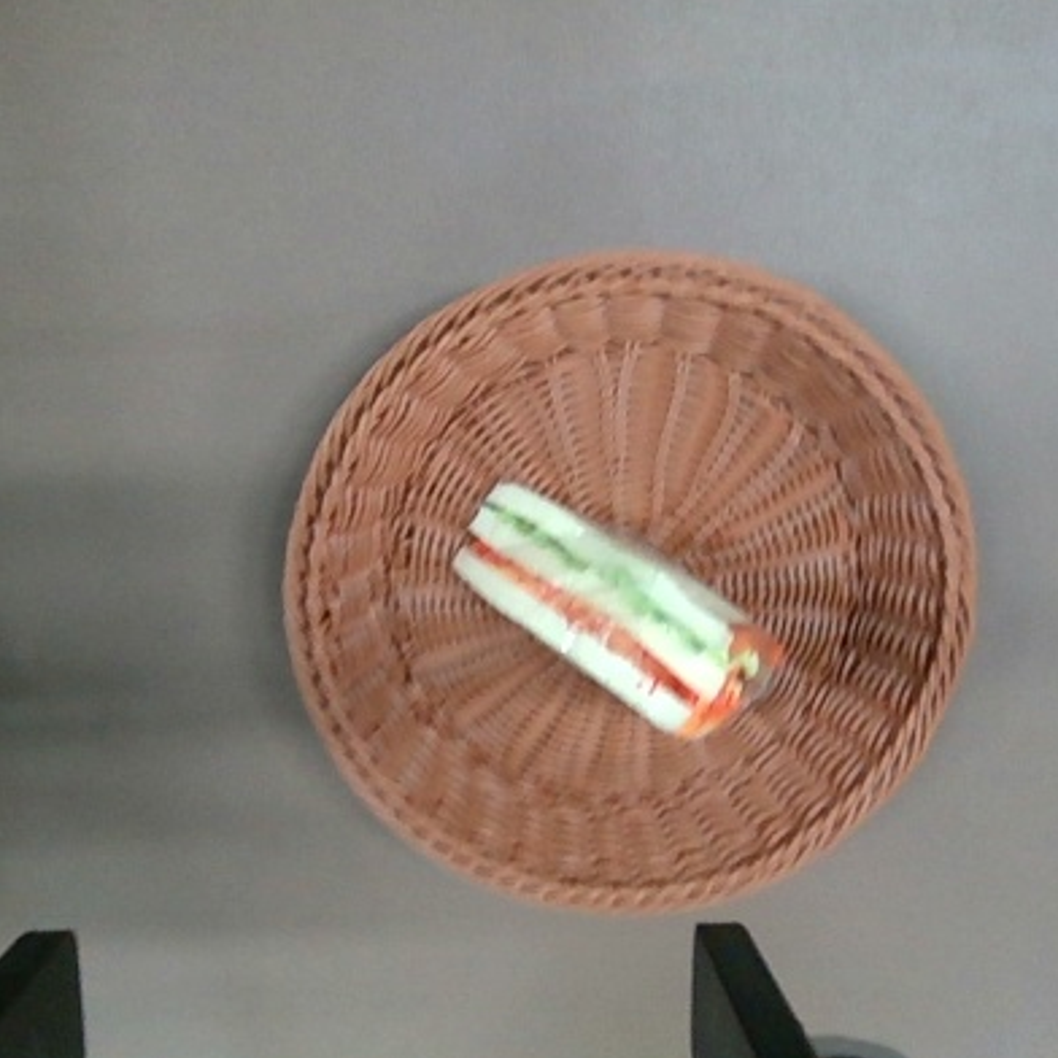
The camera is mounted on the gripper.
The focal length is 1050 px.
Is this statement false or true: the sandwich is smaller than the basket seen at [460, 473] in real life? Answer in JSON.
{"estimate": "true"}

Suppose the sandwich and the basket seen at [460, 473] traded containers that were each made to measure. Which would end up not fitting, the basket seen at [460, 473] or the sandwich? Answer in JSON.
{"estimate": "the basket"}

